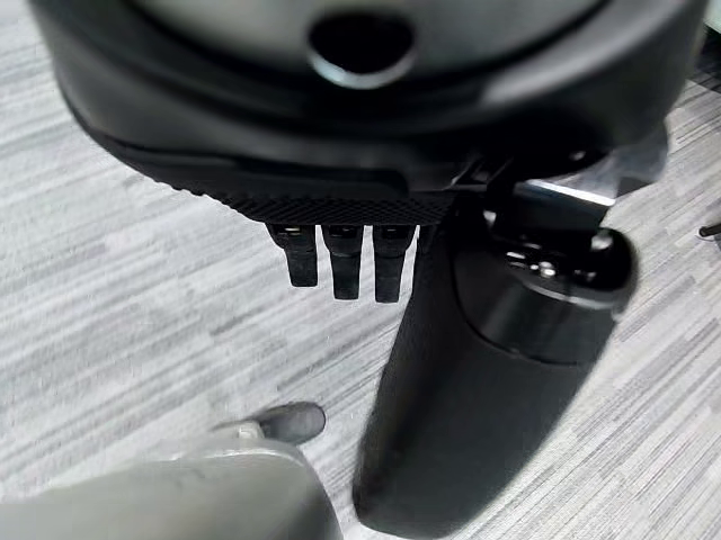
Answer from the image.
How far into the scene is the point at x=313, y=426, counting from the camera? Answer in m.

0.526 m.

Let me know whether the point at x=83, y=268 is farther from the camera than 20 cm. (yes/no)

Yes.

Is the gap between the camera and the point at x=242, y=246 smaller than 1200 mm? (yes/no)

Yes.

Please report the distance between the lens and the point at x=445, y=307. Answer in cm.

6.1 cm.

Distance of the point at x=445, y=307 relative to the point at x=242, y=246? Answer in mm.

557 mm.

